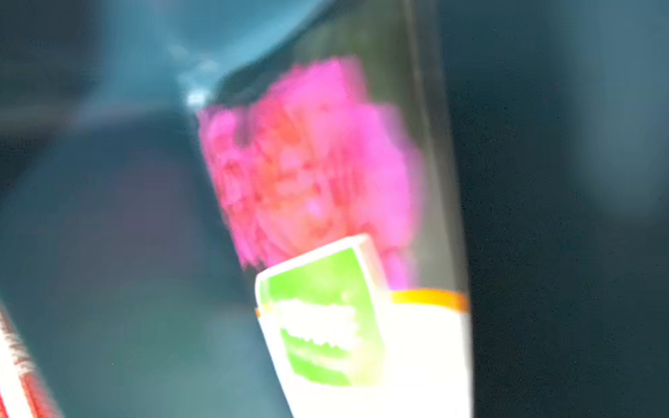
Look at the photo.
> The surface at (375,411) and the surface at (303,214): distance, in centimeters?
4.7 centimeters
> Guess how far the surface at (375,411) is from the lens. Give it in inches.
4.1 inches
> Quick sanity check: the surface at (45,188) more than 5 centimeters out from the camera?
Yes
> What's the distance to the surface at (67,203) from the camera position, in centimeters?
12.3 centimeters
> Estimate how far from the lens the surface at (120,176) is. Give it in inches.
5.2 inches
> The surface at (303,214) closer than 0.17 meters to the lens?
Yes
